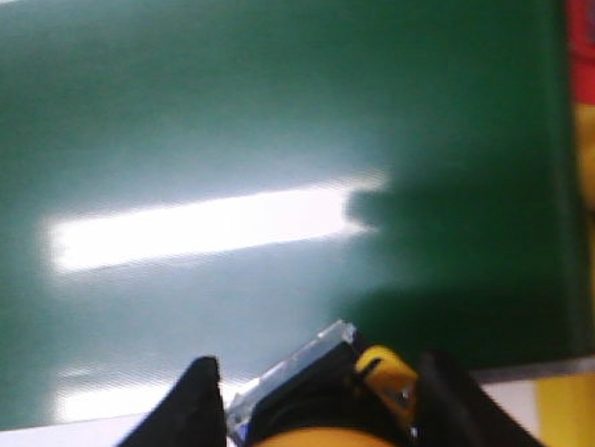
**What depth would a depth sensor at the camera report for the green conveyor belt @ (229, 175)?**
~21.7 centimeters

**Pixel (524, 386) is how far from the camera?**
~26.8 centimeters

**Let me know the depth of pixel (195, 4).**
~21.8 centimeters

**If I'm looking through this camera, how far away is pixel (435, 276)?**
~20.6 centimeters

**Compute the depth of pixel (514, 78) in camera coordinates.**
~20.3 centimeters

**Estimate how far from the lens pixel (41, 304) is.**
~22.8 centimeters

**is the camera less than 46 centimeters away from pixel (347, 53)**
Yep

